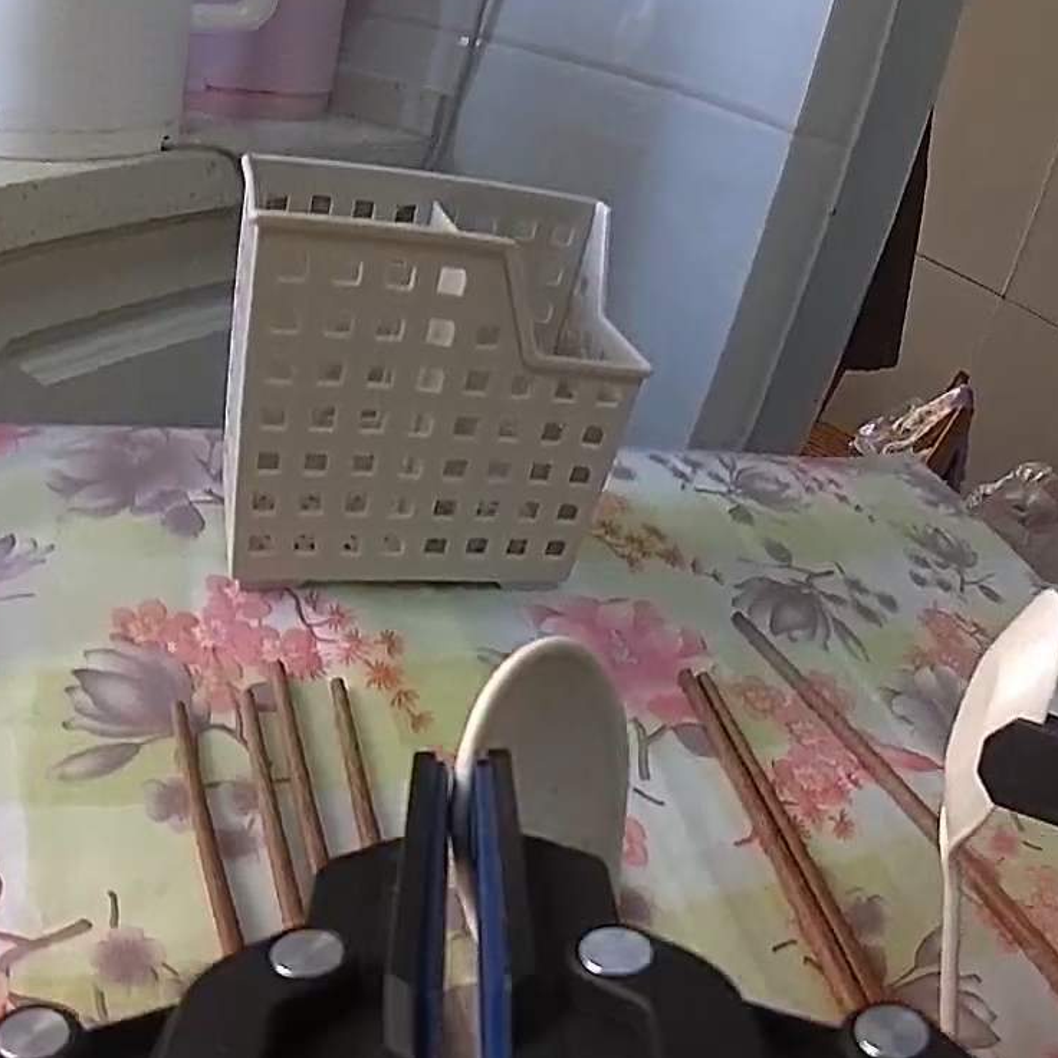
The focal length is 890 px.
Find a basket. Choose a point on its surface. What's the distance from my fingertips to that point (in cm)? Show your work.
Where the fingertips would meet: at (459, 795), depth ≈ 13.1 cm
Basket: at (430, 380), depth ≈ 30.0 cm
Forward = object depth − fingertip depth = 30.0 − 13.1 = 16.9 cm
Right of the fingertips ≈ -1.0 cm
Down from the fingertips ≈ -9.8 cm
Distance = √(forward² + right² + down²) = √(16.9² + (-1.0)² + (-9.8)²) = 19.6 cm
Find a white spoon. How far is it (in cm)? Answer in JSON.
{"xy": [1012, 684], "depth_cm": 16.3}
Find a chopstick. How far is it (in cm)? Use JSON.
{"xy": [893, 782], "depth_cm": 32.2}
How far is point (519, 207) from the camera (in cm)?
34.4
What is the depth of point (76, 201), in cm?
45.5
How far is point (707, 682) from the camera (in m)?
0.345
